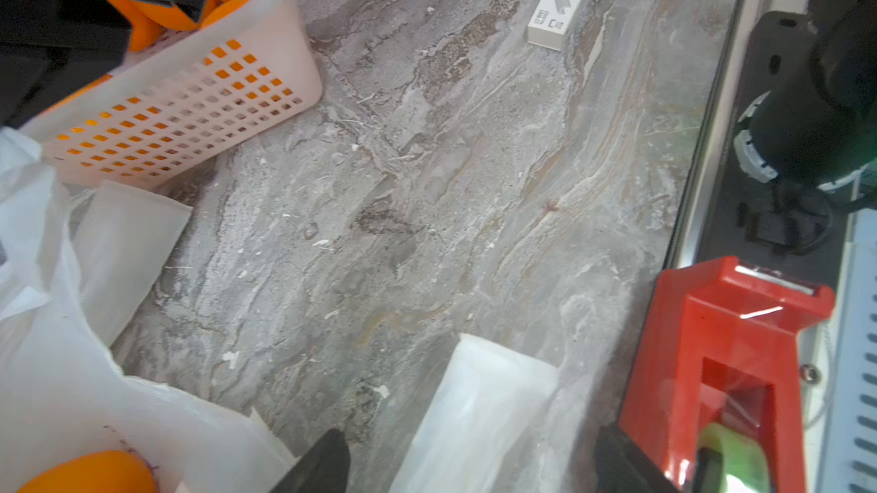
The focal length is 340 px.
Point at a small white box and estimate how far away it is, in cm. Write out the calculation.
Position in the image: (557, 12)
Edge pixels: (538, 2), (573, 17)
Size in pixels = sqrt((573 - 538)^2 + (17 - 2)^2) = 38 px
Actual size: about 3.1 cm
Depth = focal length * actual size / size in pixels = 340 * 3.1 / 38 = 27.7 cm
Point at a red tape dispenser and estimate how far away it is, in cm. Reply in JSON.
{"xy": [731, 349], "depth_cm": 15.9}
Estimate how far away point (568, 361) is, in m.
0.21
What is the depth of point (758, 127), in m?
0.21
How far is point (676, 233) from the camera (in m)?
0.23
